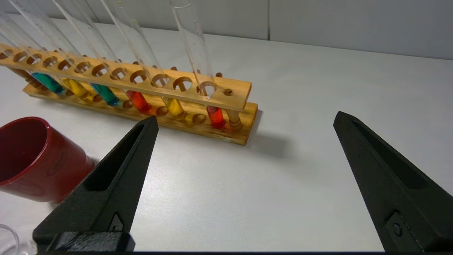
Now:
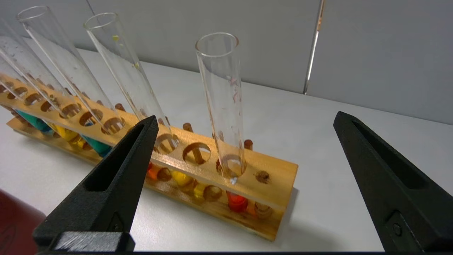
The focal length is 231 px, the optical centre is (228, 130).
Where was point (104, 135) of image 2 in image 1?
[112, 80]
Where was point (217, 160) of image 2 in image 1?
[197, 86]
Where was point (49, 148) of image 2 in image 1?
[64, 106]
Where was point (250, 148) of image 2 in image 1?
[220, 77]
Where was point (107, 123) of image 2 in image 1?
[114, 71]
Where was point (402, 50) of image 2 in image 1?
out of view
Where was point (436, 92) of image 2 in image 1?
[365, 26]
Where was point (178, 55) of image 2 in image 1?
[159, 16]
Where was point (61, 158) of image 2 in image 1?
[76, 111]
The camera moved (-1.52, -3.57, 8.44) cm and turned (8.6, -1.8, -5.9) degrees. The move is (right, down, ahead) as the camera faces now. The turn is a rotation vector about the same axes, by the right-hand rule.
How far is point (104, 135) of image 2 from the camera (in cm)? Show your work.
In image 1: (112, 80)
Lens distortion: small
Without the rotation = (112, 80) rotated by (-8.6, 1.8, 5.9) degrees = (127, 105)
Parallax in y = 105 - 135 = -30 px
Pixels from centre = 105 - 130 = -25 px
Depth = (focal length * move down - pixels from centre * move ahead) / parallax = (231 * (-3.57) - (-25) * 8.44) / (-30) = (-824.67 - (-211)) / (-30) = -613.67 / (-30) = 20.5 cm
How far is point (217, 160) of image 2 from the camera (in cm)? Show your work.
In image 1: (197, 86)
Lens distortion: small
Without the rotation = (197, 86) rotated by (-8.6, 1.8, 5.9) degrees = (208, 119)
Parallax in y = 119 - 160 = -41 px
Pixels from centre = 119 - 130 = -11 px
Depth = (focal length * move down - pixels from centre * move ahead) / parallax = (231 * (-3.57) - (-11) * 8.44) / (-41) = (-824.67 - (-92.84)) / (-41) = -731.83 / (-41) = 17.8 cm
